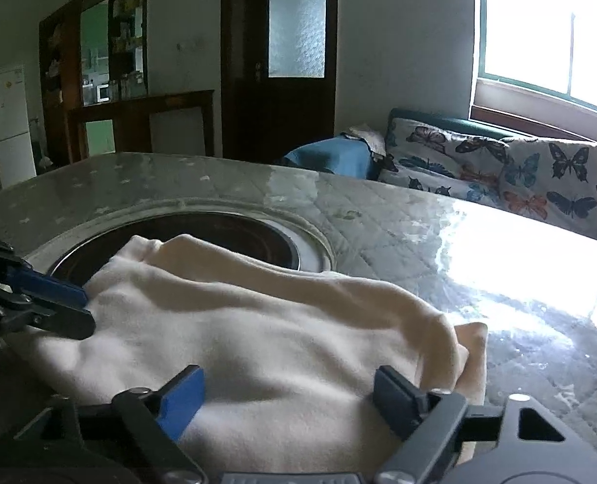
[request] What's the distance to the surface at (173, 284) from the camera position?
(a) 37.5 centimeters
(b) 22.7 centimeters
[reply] b
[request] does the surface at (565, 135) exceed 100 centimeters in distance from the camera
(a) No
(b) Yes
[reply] b
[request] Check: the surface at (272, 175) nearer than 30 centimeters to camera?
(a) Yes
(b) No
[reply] b
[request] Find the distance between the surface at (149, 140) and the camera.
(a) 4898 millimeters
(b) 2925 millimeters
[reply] b
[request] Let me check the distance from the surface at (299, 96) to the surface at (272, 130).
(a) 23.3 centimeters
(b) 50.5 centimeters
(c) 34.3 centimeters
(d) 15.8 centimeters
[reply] c
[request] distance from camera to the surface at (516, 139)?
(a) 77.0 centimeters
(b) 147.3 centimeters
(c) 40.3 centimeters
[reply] b
